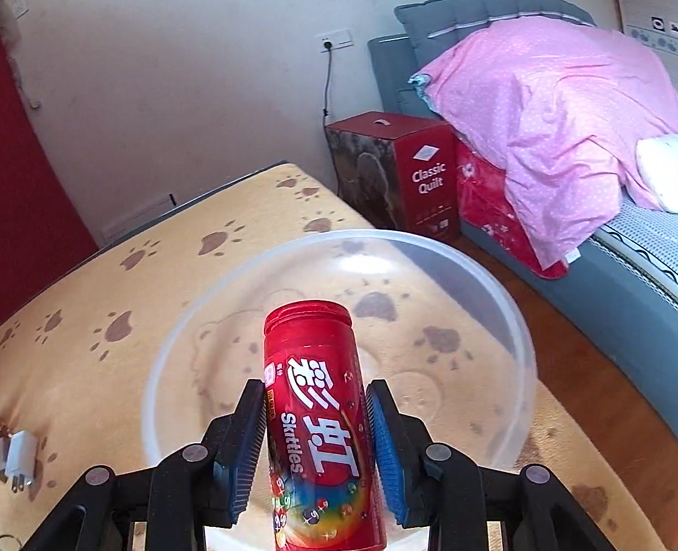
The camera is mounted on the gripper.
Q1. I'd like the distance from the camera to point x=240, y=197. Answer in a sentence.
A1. From the viewpoint of this photo, point x=240, y=197 is 447 millimetres away.

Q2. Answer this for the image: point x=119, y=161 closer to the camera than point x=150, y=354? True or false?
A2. false

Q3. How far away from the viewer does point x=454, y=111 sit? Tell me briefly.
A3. By my estimate, point x=454, y=111 is 1125 millimetres from the camera.

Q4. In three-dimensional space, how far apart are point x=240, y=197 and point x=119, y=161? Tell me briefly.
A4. The distance separating point x=240, y=197 and point x=119, y=161 is roughly 1204 millimetres.

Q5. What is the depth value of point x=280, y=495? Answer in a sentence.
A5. From where the picture was taken, point x=280, y=495 is about 83 millimetres away.

